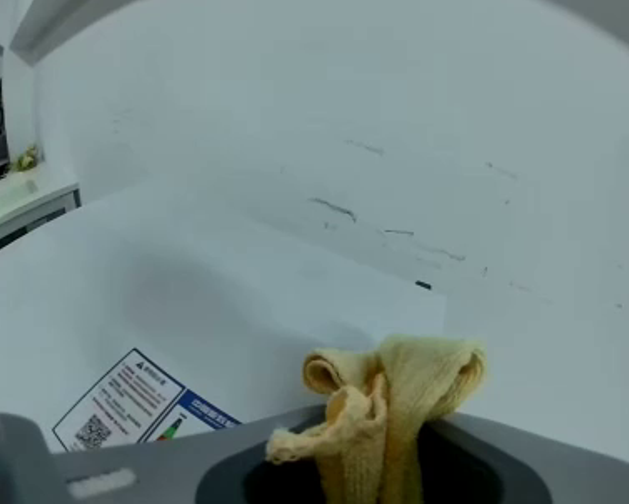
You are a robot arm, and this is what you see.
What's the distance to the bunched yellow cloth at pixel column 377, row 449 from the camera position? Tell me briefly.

7.1 centimetres.

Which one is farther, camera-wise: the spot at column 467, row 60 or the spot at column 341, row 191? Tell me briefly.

The spot at column 341, row 191 is the farther one.

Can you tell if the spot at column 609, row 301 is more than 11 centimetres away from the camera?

Yes.

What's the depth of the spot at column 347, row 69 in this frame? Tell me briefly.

The spot at column 347, row 69 sits about 29.1 centimetres away.

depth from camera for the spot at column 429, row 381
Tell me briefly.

I'd say 7.7 centimetres.

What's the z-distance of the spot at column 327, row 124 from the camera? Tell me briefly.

I'd estimate 33.3 centimetres.

